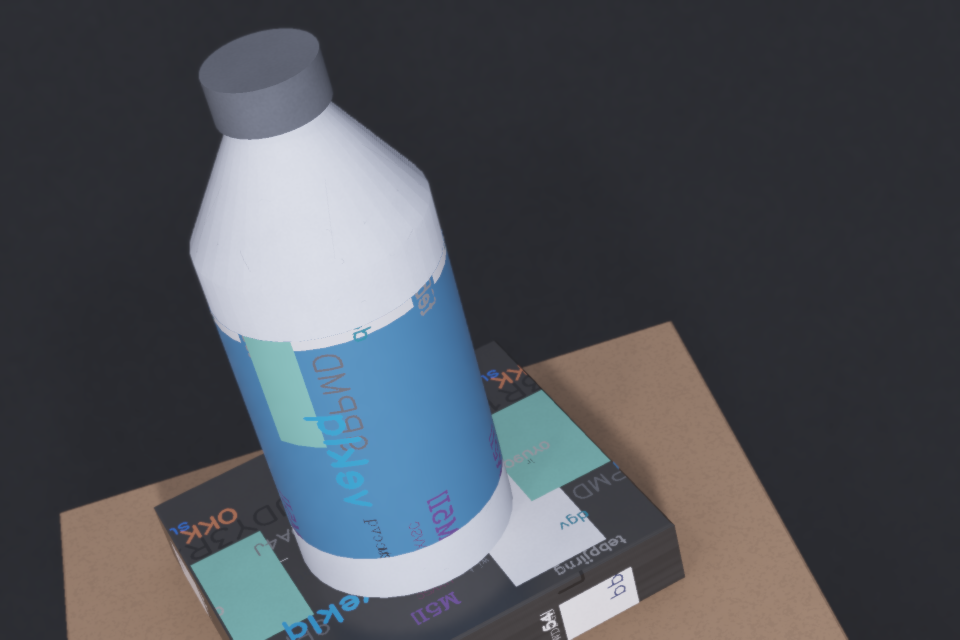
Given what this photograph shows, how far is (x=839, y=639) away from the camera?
49.4 cm

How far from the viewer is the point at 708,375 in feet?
2.807

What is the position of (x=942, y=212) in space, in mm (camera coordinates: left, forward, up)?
(-229, 917, 53)

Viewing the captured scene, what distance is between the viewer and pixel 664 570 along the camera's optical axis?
0.518 m

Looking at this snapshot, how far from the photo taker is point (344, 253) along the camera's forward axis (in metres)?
0.448

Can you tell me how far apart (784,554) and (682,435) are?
0.204 ft

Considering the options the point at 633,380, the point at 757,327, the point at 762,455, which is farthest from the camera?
the point at 757,327

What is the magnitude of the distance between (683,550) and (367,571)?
0.093m

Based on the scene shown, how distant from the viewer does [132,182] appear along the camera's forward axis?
1111 mm

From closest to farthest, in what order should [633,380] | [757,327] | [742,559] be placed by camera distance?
[742,559] < [633,380] < [757,327]

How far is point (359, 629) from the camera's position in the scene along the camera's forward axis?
0.504 m

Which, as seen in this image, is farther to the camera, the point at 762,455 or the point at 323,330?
the point at 762,455

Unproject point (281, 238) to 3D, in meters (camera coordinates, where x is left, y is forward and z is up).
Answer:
(0.048, 0.447, 0.020)

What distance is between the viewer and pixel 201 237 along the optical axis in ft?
1.523

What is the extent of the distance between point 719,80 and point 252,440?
0.358m

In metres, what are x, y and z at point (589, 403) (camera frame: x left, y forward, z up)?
(-0.035, 0.594, -0.027)

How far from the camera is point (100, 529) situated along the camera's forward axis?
0.595 meters

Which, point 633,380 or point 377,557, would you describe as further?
point 633,380

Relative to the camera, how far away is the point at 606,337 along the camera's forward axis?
89.4 cm

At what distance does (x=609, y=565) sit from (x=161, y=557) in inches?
6.01

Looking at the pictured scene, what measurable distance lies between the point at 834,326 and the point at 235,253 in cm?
46.9

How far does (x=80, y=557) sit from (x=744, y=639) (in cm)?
21.6
